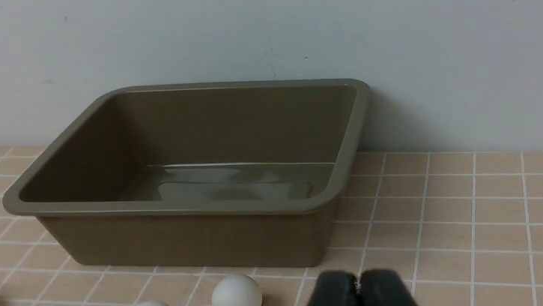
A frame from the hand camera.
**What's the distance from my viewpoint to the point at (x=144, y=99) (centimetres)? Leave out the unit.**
76.8

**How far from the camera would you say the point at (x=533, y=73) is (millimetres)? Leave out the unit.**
646

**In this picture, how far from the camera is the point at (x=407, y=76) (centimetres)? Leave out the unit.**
69.0

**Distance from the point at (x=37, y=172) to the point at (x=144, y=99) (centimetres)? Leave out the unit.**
15.5

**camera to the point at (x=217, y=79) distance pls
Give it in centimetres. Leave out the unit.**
76.3

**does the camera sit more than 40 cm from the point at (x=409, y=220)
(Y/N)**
Y

